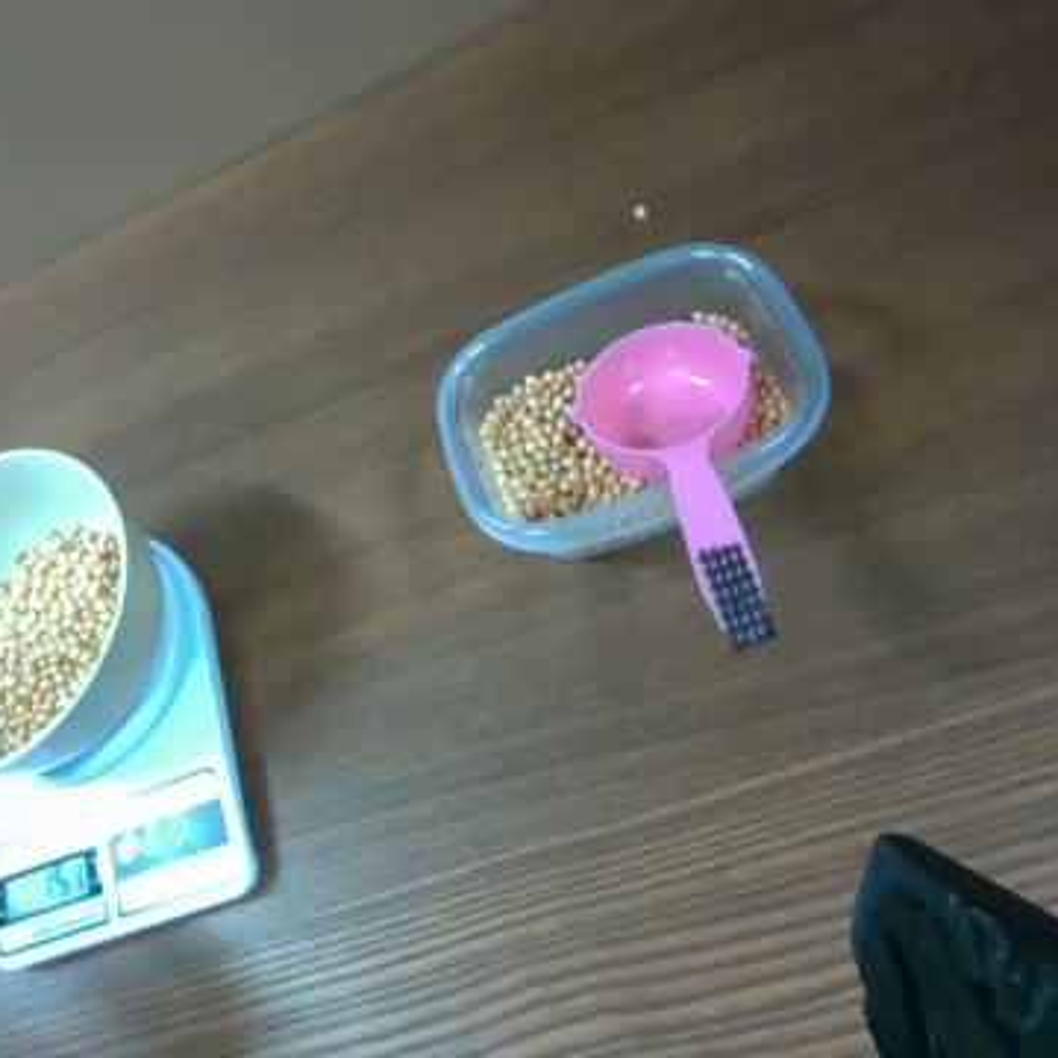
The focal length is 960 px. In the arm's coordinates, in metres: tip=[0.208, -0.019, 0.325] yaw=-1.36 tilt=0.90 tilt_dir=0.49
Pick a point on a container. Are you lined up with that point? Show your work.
Container: at (697, 277)
Where the gripper would land, going straight down: (680, 941)
Gap right in the picture ≈ 0.044 m
Gap up in the picture ≈ 0.277 m
Picture right, in the arm's axes = (cos(yaw), sin(yaw)) = (cos(-1.36), sin(-1.36)) = (0.209, -0.978)
Picture up, in the arm's axes = (-sin(yaw), cos(yaw)) = (0.978, 0.209)
Move = gap right · picture right + gap up · picture up = 0.044 · (0.209, -0.978) + 0.277 · (0.978, 0.209) = (0.280, 0.015) m
New position = tip + move = (0.208, -0.019) + (0.280, 0.015) = (0.488, -0.004) m
Length of the move = √(0.280² + 0.015²) = 0.280 m
Lined up (within 0.02 m)? 0.280 ≥ 0.02, so no
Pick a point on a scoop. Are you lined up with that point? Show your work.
Scoop: at (665, 409)
Where the gripper would land, going straight down: (680, 941)
Gap right in the picture ≈ 0.022 m
Gap up in the picture ≈ 0.212 m
Picture right, in the arm's axes = (cos(yaw), sin(yaw)) = (cos(-1.36), sin(-1.36)) = (0.209, -0.978)
Picture up, in the arm's axes = (-sin(yaw), cos(yaw)) = (0.978, 0.209)
Move = gap right · picture right + gap up · picture up = 0.022 · (0.209, -0.978) + 0.212 · (0.978, 0.209) = (0.212, 0.023) m
New position = tip + move = (0.208, -0.019) + (0.212, 0.023) = (0.420, 0.004) m
Length of the move = √(0.212² + 0.023²) = 0.213 m
Lined up (within 0.02 m)? 0.213 ≥ 0.02, so no
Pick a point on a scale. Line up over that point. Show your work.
Scale: at (119, 853)
Where the gripper would land, going straight down: (680, 941)
Gap right in the picture ≈ -0.266 m
Gap up in the picture ≈ 0.039 m
Picture right, in the arm's axes = (cos(yaw), sin(yaw)) = (cos(-1.36), sin(-1.36)) = (0.209, -0.978)
Picture up, in the arm's axes = (-sin(yaw), cos(yaw)) = (0.978, 0.209)
Move = gap right · picture right + gap up · picture up = -0.266 · (0.209, -0.978) + 0.039 · (0.978, 0.209) = (-0.017, 0.268) m
New position = tip + move = (0.208, -0.019) + (-0.017, 0.268) = (0.191, 0.249) m
Length of the move = √((-0.017)² + 0.268²) = 0.269 m
Lined up to begin with (within 0.02 m)? 0.269 ≥ 0.02, so no
